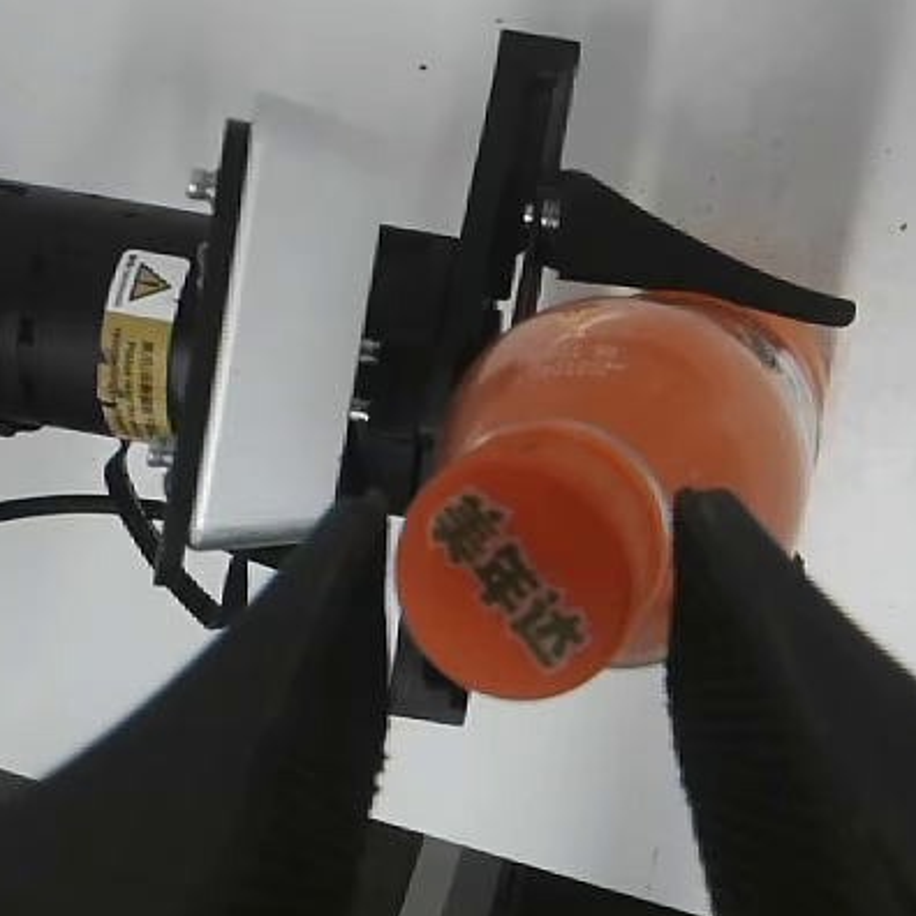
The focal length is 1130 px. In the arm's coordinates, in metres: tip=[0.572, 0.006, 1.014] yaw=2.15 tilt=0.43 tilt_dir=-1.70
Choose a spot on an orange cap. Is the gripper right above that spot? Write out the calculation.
Orange cap: at (530, 558)
Where the gripper would land: (541, 570)
Offset right in the picture ≈ -0.002 m
Offset up in the picture ≈ 0.001 m
Picture right, in the arm's axes = (cos(yaw), sin(yaw)) = (cos(2.15), sin(2.15)) = (-0.547, 0.837)
Picture up, in the arm's axes = (-sin(yaw), cos(yaw)) = (-0.837, -0.547)
Move = offset right · picture right + offset up · picture up = -0.002 · (-0.547, 0.837) + 0.001 · (-0.837, -0.547) = (0.000, -0.002) m
Target = tip + move = (0.572, 0.006) + (0.000, -0.002) = (0.572, 0.004) m
Distance to move = √(0.000² + (-0.002)²) = 0.002 m
Lined up (within 0.02 m)? 0.002 < 0.02, so yes
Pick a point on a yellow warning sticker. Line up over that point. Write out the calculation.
Yellow warning sticker: at (139, 281)
Where the gripper would land: (541, 570)
Offset right in the picture ≈ -0.119 m
Offset up in the picture ≈ 0.021 m
Picture right, in the arm's axes = (cos(yaw), sin(yaw)) = (cos(2.15), sin(2.15)) = (-0.547, 0.837)
Picture up, in the arm's axes = (-sin(yaw), cos(yaw)) = (-0.837, -0.547)
Move = offset right · picture right + offset up · picture up = -0.119 · (-0.547, 0.837) + 0.021 · (-0.837, -0.547) = (0.048, -0.111) m
Target = tip + move = (0.572, 0.006) + (0.048, -0.111) = (0.620, -0.105) m
Distance to move = √(0.048² + (-0.111)²) = 0.121 m
Already lined up (within 0.02 m)? 0.121 ≥ 0.02, so no
